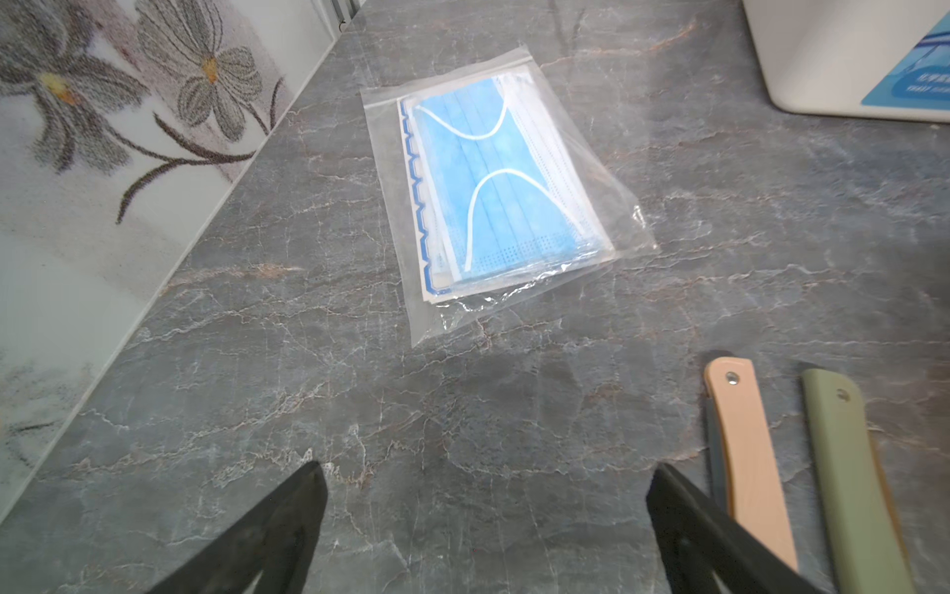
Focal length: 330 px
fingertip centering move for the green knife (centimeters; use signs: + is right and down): (16, 6)
